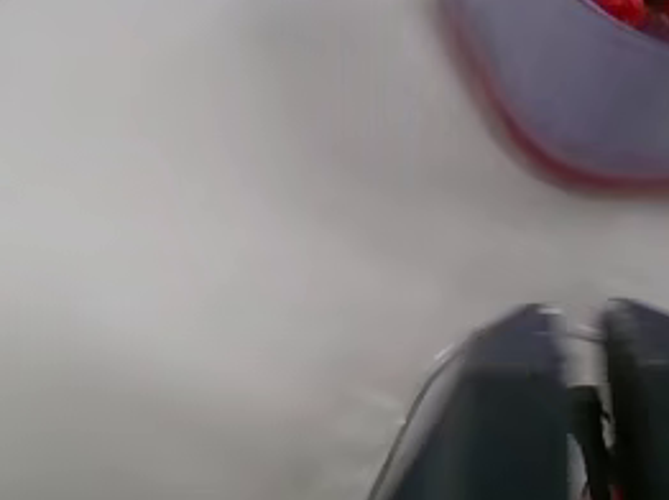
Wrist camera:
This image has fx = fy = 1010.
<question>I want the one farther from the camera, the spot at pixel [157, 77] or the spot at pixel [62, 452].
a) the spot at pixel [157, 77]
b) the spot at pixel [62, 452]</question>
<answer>a</answer>
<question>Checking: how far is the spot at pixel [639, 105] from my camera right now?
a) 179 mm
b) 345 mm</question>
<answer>b</answer>
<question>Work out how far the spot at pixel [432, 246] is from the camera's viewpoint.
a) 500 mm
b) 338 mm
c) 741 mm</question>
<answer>b</answer>
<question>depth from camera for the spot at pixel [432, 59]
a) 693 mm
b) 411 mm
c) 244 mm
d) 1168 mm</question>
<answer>b</answer>
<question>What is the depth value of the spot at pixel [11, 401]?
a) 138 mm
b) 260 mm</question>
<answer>b</answer>
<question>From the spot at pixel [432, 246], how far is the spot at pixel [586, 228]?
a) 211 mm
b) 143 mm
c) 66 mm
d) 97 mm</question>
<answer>c</answer>
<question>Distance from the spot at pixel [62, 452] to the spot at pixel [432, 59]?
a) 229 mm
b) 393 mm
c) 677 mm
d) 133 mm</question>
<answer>a</answer>
